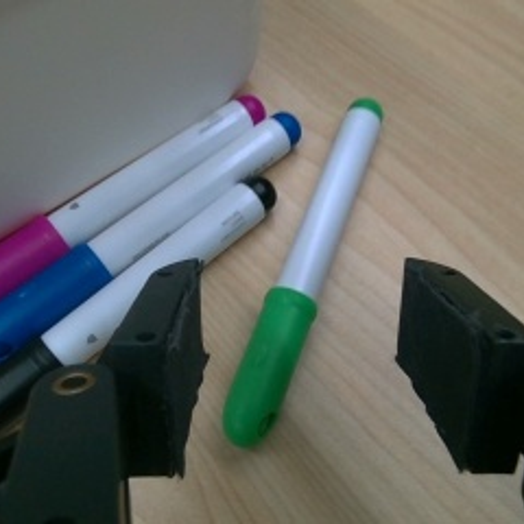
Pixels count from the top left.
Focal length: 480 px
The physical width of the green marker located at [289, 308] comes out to 1.4 cm.
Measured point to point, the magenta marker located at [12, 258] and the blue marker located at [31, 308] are 1.8 cm apart.
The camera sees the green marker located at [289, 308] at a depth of 14.5 cm.
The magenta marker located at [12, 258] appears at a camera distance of 14.8 cm.
